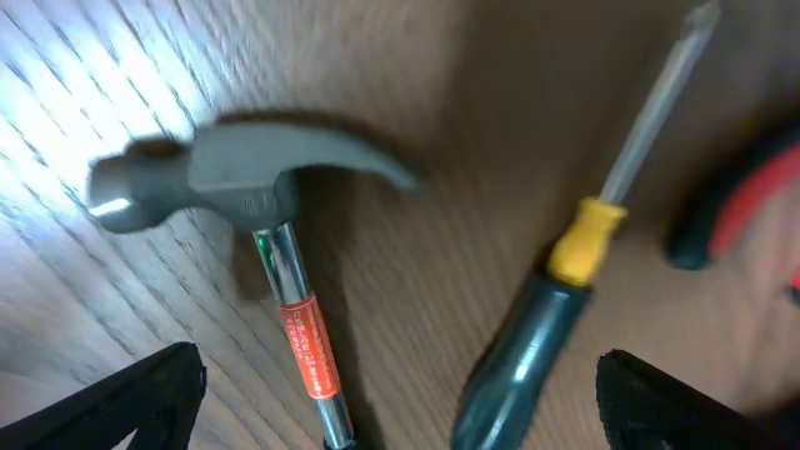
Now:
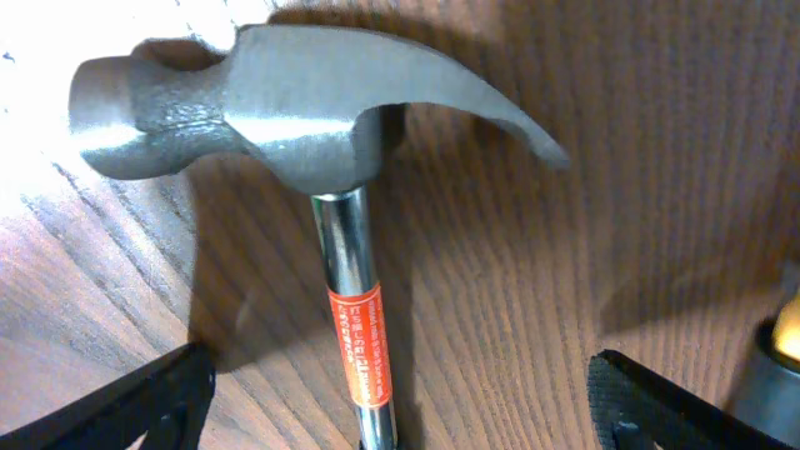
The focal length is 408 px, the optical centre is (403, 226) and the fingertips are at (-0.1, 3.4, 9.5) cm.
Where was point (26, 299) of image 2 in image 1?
[41, 340]
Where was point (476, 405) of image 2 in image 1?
[420, 397]
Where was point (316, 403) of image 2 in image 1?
[283, 410]
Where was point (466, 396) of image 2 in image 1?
[410, 390]
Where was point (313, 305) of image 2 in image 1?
[271, 322]
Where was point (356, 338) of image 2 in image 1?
[302, 337]
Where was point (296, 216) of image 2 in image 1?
[249, 253]
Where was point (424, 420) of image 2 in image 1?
[379, 417]
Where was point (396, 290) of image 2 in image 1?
[335, 303]
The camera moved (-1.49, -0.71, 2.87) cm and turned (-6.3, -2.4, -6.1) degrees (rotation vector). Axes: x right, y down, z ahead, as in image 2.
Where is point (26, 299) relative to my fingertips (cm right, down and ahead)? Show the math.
Same point in image 1: (41, 340)
Lens distortion: small
Corrected for the turn = (41, 340) rotated by (6.3, 2.4, 6.1) degrees = (70, 254)
Shift in y = 254 - 299 = -45 px
Pixels from centre = 254 - 226 = 28 px
Depth = (focal length × move down - pixels from centre × move ahead) / shift = (408 × (-0.71) - 28 × 2.87) / (-45) = (-289.68 - 80.36) / (-45) = -370.04 / (-45) = 8.2 cm
Right of the camera = (x - centre x) × depth / focal length = (26 - 403) × 8.2 / 408 = -7.6 cm
Down from the camera = (y - centre y) × depth / focal length = (299 - 226) × 8.2 / 408 = 1.5 cm
Offset = (right, down, depth) - fingertips = (-7.6, 1.5, 8.2) - (-0.1, 3.4, 9.5) = (-7.5, -1.9, -1.3) cm
Between the fingers? no
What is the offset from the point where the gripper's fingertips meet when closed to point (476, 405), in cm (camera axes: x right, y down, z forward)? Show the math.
Same point in image 1: (420, 397)
Lens distortion: small
Corrected for the turn = (420, 397) rotated by (6.3, 2.4, 6.1) degrees = (421, 348)
Shift in y = 348 - 405 = -57 px
Pixels from centre = 348 - 226 = 122 px
Depth = (focal length × move down - pixels from centre × move ahead) / shift = (408 × (-0.71) - 122 × 2.87) / (-57) = (-289.68 - 350.14) / (-57) = -639.82 / (-57) = 11.2 cm
Right of the camera = (x - centre x) × depth / focal length = (476 - 403) × 11.2 / 408 = 2.0 cm
Down from the camera = (y - centre y) × depth / focal length = (405 - 226) × 11.2 / 408 = 4.9 cm
Offset = (right, down, depth) - fingertips = (2.0, 4.9, 11.2) - (-0.1, 3.4, 9.5) = (2.1, 1.5, 1.7) cm
Between the fingers? no
